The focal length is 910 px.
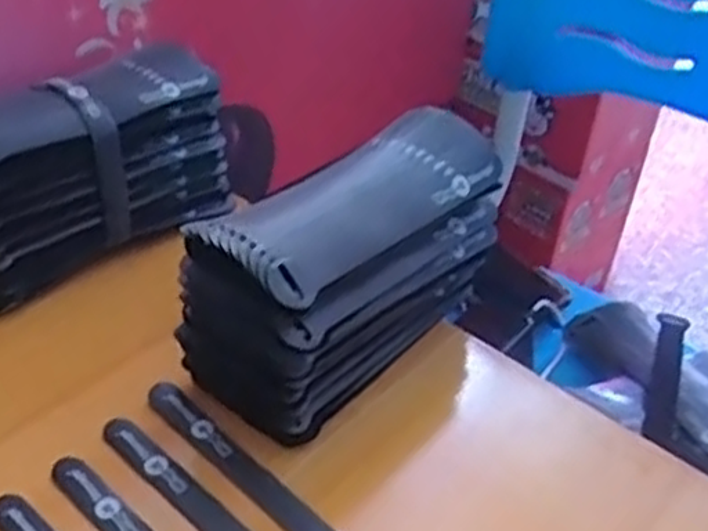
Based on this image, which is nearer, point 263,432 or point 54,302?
point 263,432

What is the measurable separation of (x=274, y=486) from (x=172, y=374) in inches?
4.32

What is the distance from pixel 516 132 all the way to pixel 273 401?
582 mm

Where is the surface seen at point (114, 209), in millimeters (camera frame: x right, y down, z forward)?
(-179, -42, 675)

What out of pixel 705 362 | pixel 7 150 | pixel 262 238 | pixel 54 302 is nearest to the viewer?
pixel 262 238

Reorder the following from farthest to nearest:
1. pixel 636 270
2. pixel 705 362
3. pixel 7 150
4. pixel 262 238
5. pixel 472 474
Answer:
pixel 636 270
pixel 705 362
pixel 7 150
pixel 472 474
pixel 262 238

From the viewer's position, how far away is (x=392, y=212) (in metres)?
0.534

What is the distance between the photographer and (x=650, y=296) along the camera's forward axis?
2.055m

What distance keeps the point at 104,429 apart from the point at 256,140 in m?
0.579

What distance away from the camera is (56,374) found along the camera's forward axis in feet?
2.145

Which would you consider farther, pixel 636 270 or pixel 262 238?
pixel 636 270

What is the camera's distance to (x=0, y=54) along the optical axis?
71.8 centimetres

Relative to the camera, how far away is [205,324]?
525 mm

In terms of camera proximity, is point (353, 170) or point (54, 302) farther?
point (54, 302)

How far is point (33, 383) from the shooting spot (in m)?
0.649

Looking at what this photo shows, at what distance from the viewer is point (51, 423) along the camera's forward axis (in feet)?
1.808

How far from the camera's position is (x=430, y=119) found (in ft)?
2.102

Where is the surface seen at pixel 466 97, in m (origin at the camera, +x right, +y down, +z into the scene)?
(0.203, -0.302, 1.641)

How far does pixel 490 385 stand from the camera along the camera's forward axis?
1.937 feet

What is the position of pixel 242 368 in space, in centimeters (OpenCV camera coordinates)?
(-6.4, 5.9, 52.0)

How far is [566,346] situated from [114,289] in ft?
1.276

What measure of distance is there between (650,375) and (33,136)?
507 mm

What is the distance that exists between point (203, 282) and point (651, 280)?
171.2 cm
